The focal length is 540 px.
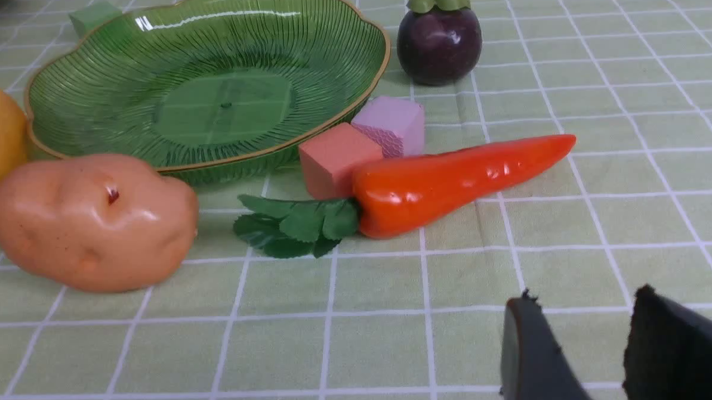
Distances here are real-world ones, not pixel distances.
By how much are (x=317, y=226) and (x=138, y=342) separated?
0.102m

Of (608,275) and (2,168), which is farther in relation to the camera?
(2,168)

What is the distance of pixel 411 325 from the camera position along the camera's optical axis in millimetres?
255

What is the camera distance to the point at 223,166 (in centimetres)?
30.6

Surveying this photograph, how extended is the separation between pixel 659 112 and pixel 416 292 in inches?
8.81

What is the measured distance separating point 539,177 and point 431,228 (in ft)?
0.255

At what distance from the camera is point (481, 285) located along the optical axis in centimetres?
26.9

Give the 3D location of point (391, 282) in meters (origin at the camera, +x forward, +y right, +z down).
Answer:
(0.276, 0.018, 0.042)

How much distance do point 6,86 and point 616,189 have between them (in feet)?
1.587

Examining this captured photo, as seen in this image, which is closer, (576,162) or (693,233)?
(693,233)

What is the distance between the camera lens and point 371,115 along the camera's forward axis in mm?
328

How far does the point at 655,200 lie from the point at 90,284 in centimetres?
30.2

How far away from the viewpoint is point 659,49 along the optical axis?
1.386 ft

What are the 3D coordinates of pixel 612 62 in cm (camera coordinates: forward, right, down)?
(41.5, 19.7, -10.6)

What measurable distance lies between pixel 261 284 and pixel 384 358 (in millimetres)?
78

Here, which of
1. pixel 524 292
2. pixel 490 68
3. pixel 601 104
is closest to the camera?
pixel 524 292

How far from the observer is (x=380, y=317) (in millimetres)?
261

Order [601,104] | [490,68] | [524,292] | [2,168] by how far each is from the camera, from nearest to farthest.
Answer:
[524,292] < [2,168] < [601,104] < [490,68]

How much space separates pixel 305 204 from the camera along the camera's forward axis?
27.4 centimetres

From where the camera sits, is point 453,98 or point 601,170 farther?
point 453,98

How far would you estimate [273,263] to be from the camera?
11.54 inches

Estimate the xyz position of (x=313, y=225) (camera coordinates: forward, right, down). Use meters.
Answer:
(0.268, -0.021, 0.012)

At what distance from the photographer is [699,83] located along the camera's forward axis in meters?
0.383
